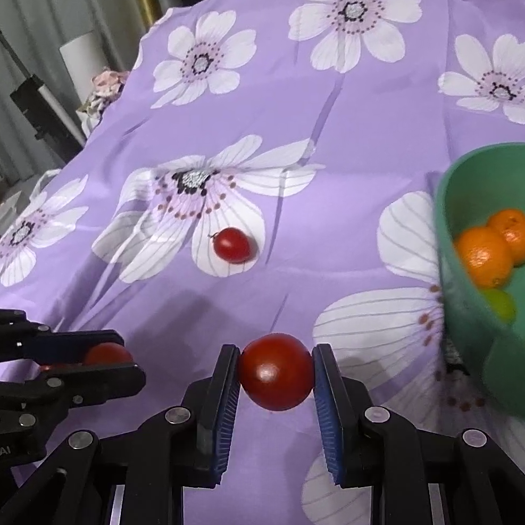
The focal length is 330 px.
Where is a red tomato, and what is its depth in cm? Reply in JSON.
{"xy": [276, 366], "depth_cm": 10.8}
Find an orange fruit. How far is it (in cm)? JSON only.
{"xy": [513, 224], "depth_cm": 18.8}
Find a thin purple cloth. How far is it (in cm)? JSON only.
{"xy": [303, 114], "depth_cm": 42.6}
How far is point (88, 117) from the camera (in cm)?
69.3
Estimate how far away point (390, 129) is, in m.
0.36
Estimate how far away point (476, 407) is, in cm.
14.7
